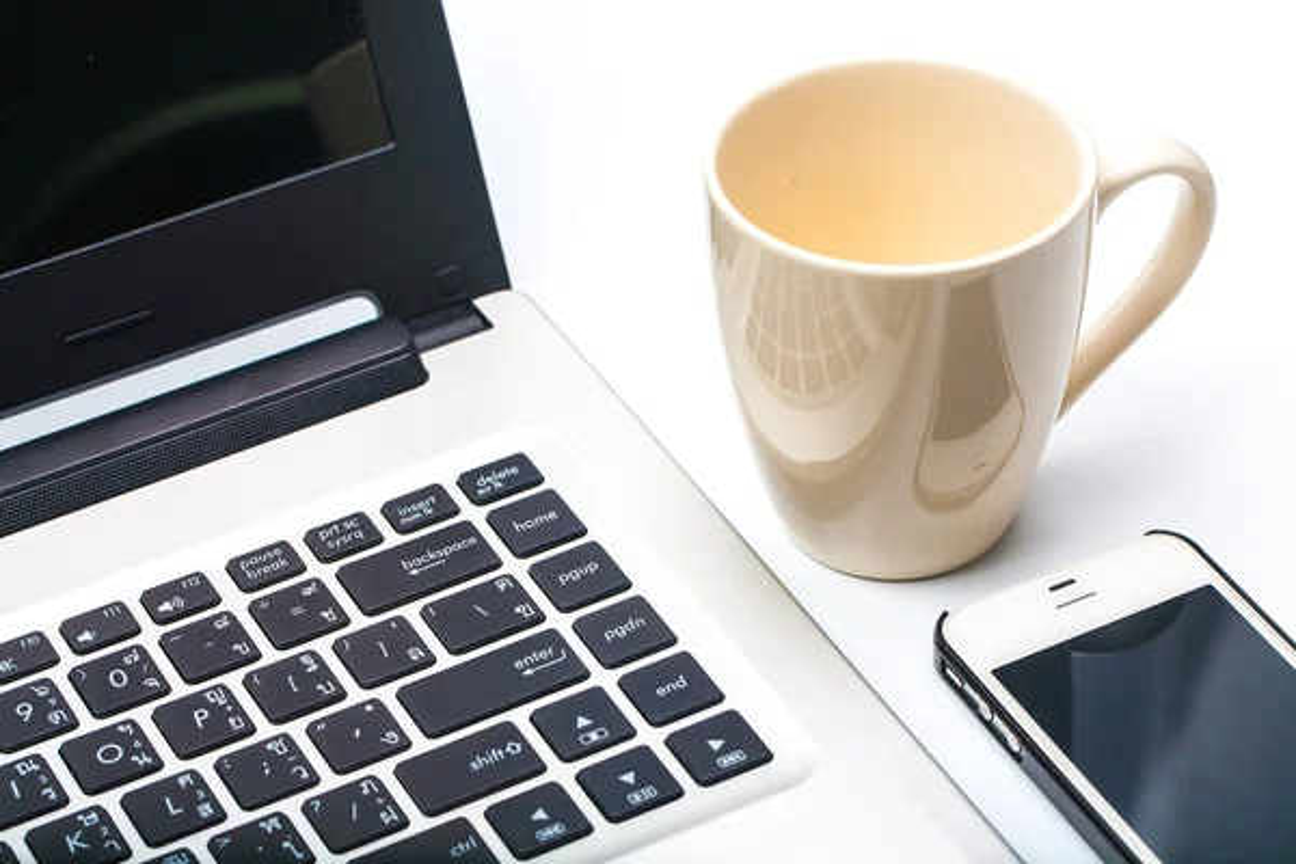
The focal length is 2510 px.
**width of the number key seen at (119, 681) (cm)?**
1.2 centimeters, roughly.

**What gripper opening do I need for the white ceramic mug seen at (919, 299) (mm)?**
Approximately 92 millimeters.

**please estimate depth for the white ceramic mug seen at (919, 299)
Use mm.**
Close to 497 millimeters.

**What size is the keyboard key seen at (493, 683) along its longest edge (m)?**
Looks like 0.037 meters.

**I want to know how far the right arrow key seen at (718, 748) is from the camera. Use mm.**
516 millimeters from the camera.

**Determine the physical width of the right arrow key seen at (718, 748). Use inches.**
Something like 0.5 inches.

